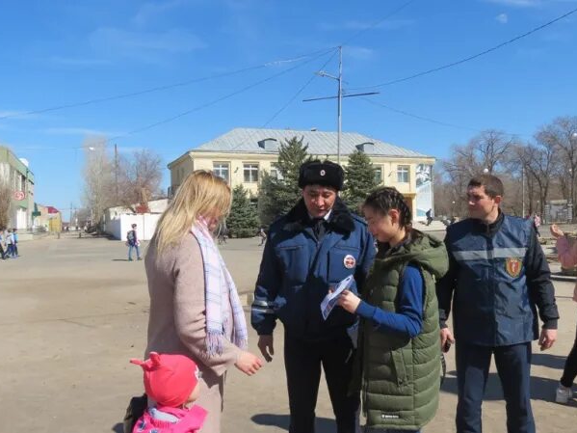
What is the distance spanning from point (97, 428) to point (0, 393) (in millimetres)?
1610

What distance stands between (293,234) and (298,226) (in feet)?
0.19

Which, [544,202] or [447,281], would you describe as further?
[544,202]

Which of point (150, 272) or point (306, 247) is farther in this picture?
point (306, 247)

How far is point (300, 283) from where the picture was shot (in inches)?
120

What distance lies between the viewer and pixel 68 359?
6.73 m

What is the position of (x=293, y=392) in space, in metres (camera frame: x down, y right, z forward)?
(1.03, 0.03, 3.17)

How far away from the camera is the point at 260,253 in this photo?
27.4m

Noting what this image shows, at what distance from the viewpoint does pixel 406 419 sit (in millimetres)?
2726

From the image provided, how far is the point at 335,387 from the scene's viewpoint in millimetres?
3133

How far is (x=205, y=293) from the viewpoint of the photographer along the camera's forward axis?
2.46 m

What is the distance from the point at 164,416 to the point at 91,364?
455 centimetres

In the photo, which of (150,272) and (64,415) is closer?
(150,272)

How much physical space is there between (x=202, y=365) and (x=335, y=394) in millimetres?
965

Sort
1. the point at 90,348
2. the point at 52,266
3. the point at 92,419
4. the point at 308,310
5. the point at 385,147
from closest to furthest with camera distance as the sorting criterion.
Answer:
1. the point at 308,310
2. the point at 92,419
3. the point at 90,348
4. the point at 52,266
5. the point at 385,147

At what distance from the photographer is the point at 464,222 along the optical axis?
11.2ft

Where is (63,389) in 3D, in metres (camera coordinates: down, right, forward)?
(1.70, -2.21, 5.48)

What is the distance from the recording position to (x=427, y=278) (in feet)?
9.09

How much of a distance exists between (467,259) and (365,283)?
30.8 inches

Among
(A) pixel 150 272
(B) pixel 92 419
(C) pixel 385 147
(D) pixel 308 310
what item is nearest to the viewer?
(A) pixel 150 272

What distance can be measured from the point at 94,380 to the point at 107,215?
200 feet

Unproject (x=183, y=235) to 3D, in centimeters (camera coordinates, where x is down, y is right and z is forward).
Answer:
(9, -47, 249)

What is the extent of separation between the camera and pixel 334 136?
64643 mm
